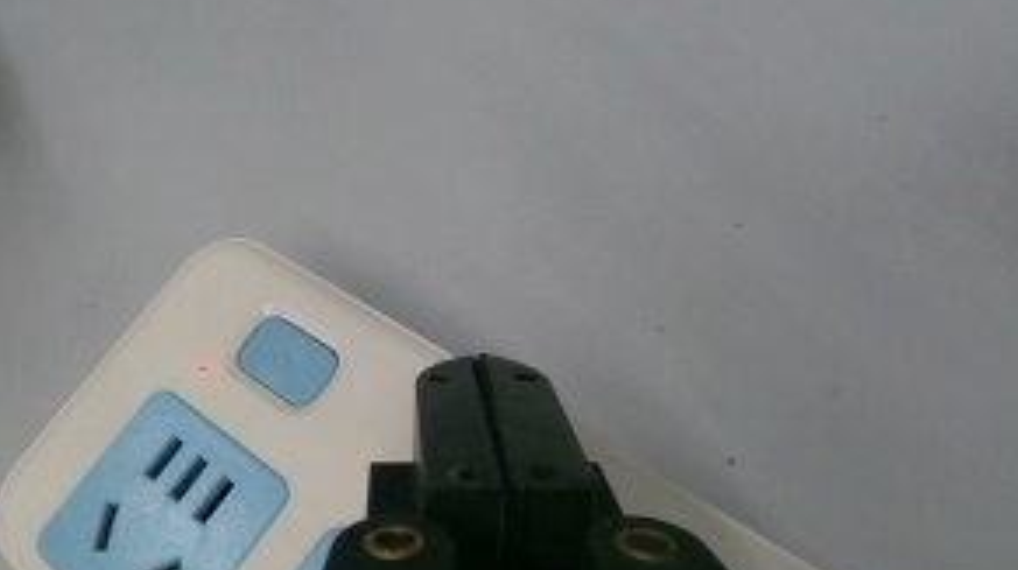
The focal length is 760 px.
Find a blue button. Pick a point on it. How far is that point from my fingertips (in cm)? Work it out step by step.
Where the fingertips would meet: pixel (457, 407), depth ≈ 11.2 cm
Blue button: pixel (288, 361), depth ≈ 12.8 cm
Ahead = object depth - fingertip depth = 12.8 - 11.2 = 1.6 cm
Right of the fingertips ≈ -2.7 cm
Down from the fingertips ≈ -0.7 cm
Distance = sqrt(ahead^2 + right^2 + down^2) = sqrt(1.6^2 + (-2.7)^2 + (-0.7)^2) = 3.2 cm
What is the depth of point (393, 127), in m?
0.182
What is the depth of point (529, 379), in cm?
9.7
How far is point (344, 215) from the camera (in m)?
0.175
